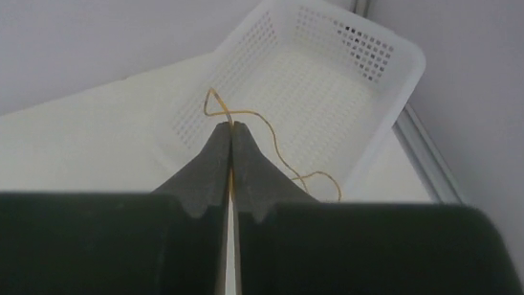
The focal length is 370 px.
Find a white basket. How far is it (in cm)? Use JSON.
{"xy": [330, 76], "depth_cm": 65.5}
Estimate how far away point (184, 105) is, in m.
0.546
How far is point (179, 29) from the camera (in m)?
0.637
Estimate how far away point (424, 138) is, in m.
0.585
